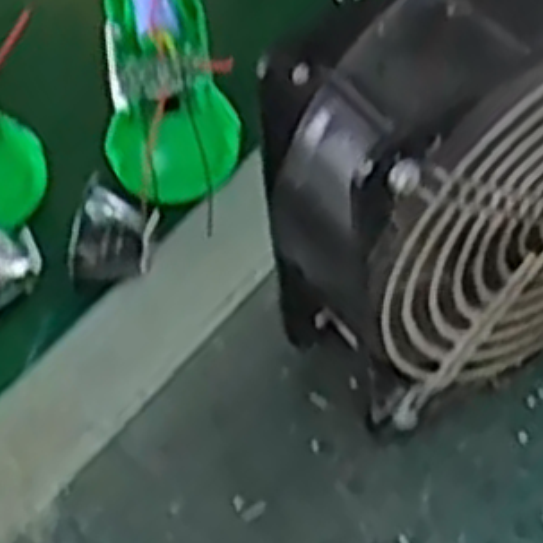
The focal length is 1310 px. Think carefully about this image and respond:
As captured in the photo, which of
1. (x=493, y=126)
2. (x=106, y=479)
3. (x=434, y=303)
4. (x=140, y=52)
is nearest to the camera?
(x=493, y=126)

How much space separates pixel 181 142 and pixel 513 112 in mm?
186

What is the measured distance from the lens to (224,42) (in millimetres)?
1006

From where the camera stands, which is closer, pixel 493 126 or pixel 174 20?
pixel 493 126

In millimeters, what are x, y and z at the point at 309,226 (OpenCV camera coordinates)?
(11, -13, 390)

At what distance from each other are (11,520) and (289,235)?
134 millimetres

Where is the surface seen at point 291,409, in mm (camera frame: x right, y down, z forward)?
(7, 47, 452)

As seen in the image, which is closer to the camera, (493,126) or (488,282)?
(493,126)

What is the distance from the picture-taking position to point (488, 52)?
348 mm

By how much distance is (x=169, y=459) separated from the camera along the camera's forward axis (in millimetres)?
445

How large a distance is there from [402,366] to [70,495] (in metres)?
0.121

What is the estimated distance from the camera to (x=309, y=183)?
0.385 m

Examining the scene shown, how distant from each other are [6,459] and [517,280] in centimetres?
18.1

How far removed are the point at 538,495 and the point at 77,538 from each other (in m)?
0.149

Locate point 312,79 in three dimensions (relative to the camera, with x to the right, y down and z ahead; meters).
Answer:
(0.011, -0.053, 0.360)

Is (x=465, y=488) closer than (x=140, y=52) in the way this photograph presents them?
Yes

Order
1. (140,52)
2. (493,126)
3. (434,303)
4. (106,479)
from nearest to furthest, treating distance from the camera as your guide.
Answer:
(493,126) → (434,303) → (106,479) → (140,52)

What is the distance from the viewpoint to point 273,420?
1.476 ft

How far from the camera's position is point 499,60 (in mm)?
342

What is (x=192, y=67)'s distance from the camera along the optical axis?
51.5 centimetres

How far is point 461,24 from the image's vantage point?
353 millimetres

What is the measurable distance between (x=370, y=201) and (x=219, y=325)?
142mm

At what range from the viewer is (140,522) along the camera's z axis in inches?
17.01
